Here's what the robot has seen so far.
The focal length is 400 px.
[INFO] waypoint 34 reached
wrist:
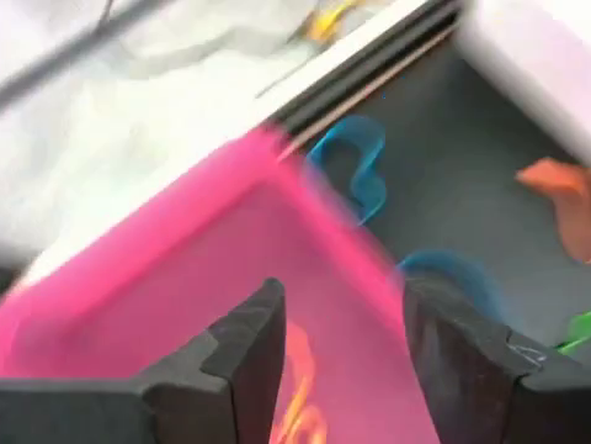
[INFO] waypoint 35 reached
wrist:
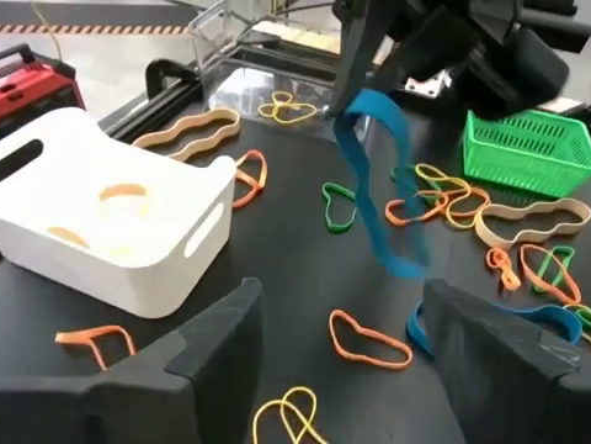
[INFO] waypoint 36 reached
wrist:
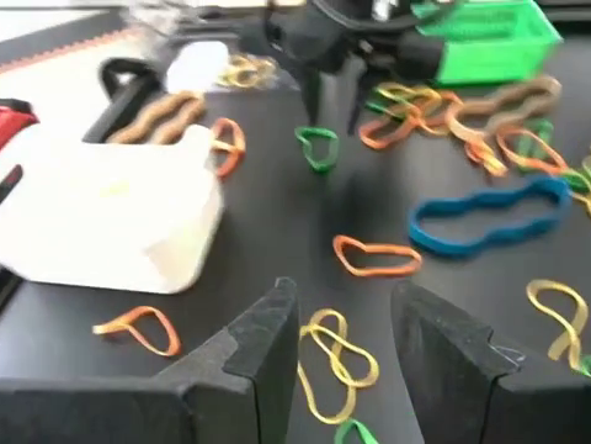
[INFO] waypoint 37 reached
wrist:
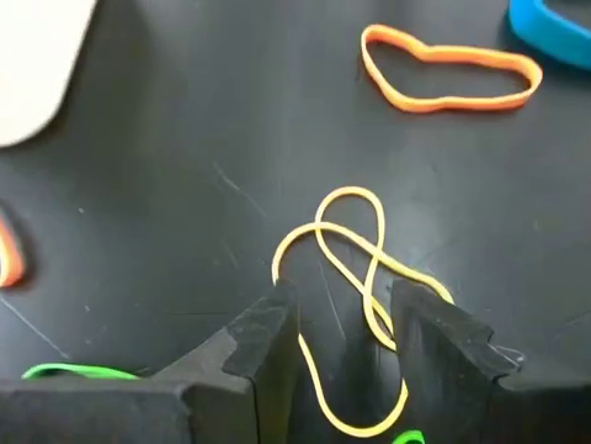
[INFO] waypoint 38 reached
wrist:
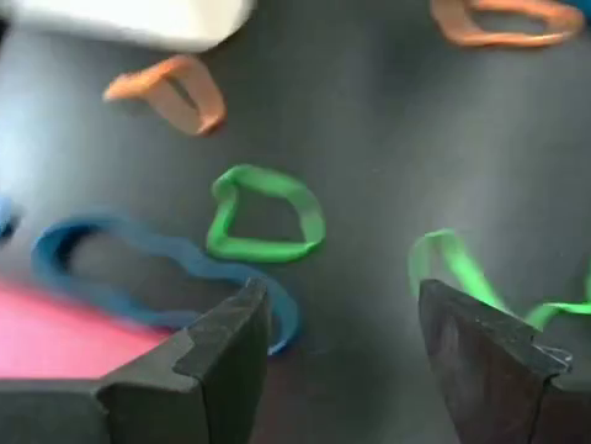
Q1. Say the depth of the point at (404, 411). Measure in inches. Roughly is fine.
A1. 8 inches.

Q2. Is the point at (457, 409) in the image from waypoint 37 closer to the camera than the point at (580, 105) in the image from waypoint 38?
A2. Yes.

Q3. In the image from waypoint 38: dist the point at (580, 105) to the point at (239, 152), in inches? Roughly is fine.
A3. 8 inches.

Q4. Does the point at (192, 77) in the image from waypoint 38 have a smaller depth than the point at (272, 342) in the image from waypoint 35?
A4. Yes.

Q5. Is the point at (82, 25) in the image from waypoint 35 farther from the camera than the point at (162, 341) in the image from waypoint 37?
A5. Yes.

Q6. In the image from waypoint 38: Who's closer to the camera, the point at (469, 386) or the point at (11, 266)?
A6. The point at (469, 386).

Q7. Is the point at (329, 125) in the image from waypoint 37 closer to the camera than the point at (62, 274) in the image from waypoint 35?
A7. Yes.

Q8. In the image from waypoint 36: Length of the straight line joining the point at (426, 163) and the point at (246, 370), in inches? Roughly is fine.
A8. 15 inches.

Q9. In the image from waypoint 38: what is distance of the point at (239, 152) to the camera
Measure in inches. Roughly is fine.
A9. 9 inches.

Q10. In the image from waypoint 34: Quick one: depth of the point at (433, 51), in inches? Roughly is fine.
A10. 12 inches.

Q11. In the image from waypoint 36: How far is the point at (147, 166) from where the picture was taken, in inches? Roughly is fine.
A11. 16 inches.

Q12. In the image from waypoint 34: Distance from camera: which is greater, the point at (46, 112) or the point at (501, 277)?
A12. The point at (46, 112).

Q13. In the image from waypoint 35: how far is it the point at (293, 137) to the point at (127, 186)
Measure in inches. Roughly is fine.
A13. 9 inches.

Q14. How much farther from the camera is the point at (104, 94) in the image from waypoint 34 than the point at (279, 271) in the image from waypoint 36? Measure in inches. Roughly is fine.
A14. 39 inches.

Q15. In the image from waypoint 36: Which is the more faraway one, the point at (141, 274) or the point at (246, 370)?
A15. The point at (141, 274).

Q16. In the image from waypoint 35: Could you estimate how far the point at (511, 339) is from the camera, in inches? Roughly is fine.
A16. 3 inches.

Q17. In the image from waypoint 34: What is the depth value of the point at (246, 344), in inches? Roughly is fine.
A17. 3 inches.

